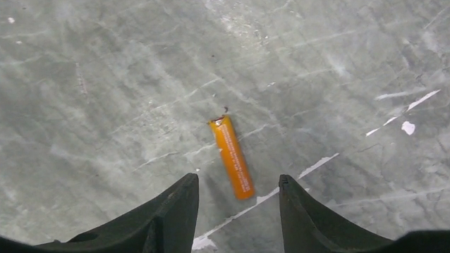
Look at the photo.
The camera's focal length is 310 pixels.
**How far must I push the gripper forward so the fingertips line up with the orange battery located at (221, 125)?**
About 0.025 m, forward only.

